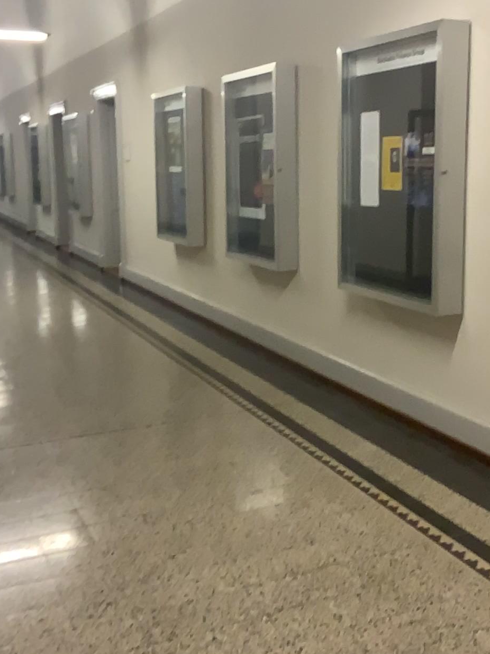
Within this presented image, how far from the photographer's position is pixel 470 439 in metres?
4.39

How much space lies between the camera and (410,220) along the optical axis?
181 inches

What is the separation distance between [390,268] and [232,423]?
51.1 inches

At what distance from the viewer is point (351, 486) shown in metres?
3.99

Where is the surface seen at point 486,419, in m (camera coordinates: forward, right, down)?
(4.28, 1.23, 0.47)

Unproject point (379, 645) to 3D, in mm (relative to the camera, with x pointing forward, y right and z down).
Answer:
(2698, 422, 997)

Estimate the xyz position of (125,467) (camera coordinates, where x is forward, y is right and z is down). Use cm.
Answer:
(432, -59, 69)

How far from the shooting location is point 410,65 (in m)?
4.48

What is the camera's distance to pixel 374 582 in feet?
10.1

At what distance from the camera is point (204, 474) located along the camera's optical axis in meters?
4.20

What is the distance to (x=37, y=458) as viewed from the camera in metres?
4.44

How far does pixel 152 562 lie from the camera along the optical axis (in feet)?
10.8

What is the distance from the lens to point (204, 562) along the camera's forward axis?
10.8 feet
